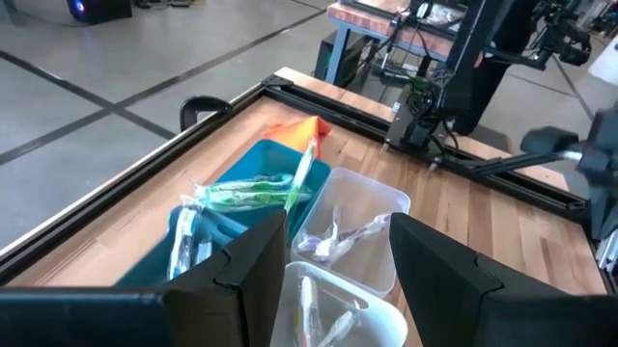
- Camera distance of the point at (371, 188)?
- approximately 494 millimetres
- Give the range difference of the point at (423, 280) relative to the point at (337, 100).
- approximately -713 millimetres
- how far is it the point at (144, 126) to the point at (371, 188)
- approximately 1841 millimetres
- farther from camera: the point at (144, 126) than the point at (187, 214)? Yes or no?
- yes
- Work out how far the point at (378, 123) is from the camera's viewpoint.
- approximately 727 millimetres
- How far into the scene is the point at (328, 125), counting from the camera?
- approximately 668 millimetres
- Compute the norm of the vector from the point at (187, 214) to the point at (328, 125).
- approximately 394 millimetres
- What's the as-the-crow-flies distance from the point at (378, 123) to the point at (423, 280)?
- approximately 674 millimetres
